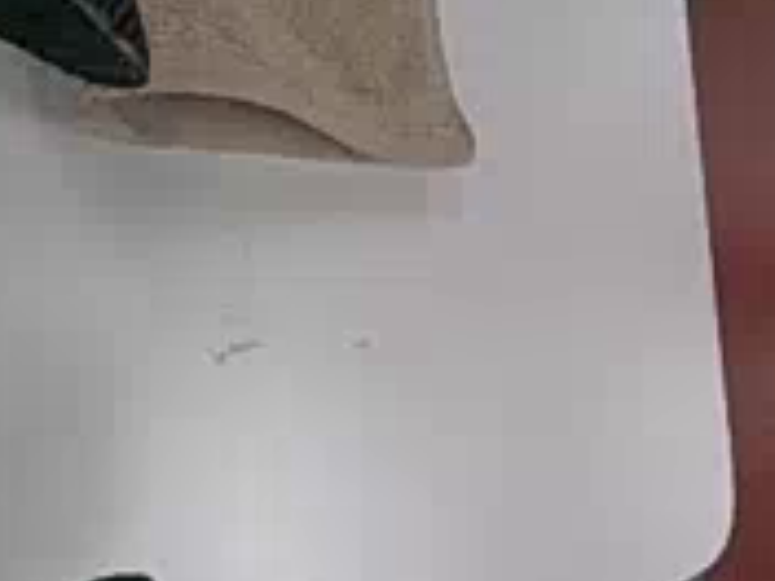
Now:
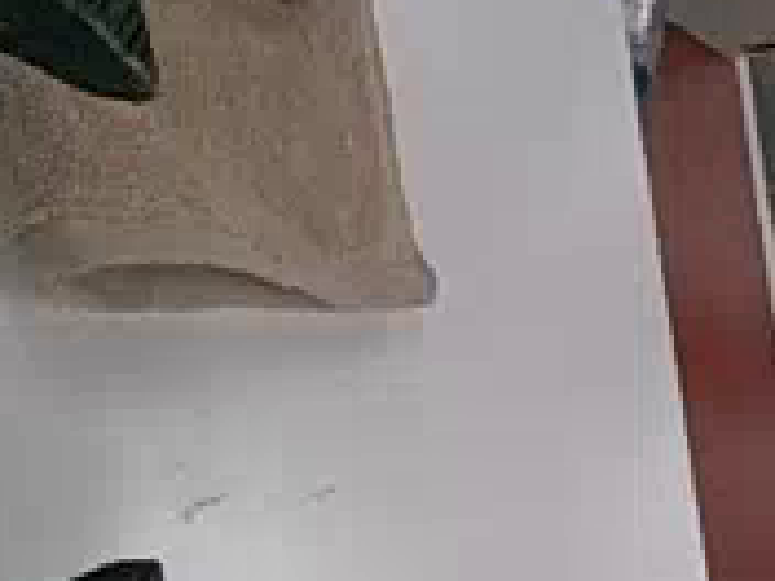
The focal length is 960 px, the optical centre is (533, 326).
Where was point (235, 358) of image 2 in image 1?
[270, 206]
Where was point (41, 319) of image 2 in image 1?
[76, 149]
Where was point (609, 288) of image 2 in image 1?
[647, 168]
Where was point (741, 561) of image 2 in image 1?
[758, 471]
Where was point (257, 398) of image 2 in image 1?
[291, 248]
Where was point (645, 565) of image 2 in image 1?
[670, 447]
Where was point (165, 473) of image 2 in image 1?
[199, 314]
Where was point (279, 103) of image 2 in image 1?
out of view
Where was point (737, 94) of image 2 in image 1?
out of view
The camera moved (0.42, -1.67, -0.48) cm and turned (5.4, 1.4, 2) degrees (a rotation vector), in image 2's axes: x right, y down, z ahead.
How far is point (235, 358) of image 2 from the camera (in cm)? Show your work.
Match in image 1: (270, 206)
Lens distortion: small
Without the rotation = (270, 206) rotated by (-5.4, -1.4, -2) degrees = (244, 306)
Disparity in y = 306 - 358 = -52 px
Pixels from centre = 306 - 326 = -20 px
Depth = (focal length × move down - pixels from centre × move ahead) / disparity = (960 × (-1.67) - (-20) × (-0.48)) / (-52) = (-1603.2 - 9.6) / (-52) = -1612.8 / (-52) = 31.0 cm
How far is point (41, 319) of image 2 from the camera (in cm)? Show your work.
Match in image 1: (76, 149)
Lens distortion: small
Without the rotation = (76, 149) rotated by (-5.4, -1.4, -2) degrees = (48, 256)
Disparity in y = 256 - 319 = -63 px
Pixels from centre = 256 - 326 = -70 px
Depth = (focal length × move down - pixels from centre × move ahead) / disparity = (960 × (-1.67) - (-70) × (-0.48)) / (-63) = (-1603.2 - 33.6) / (-63) = -1636.8 / (-63) = 26.0 cm
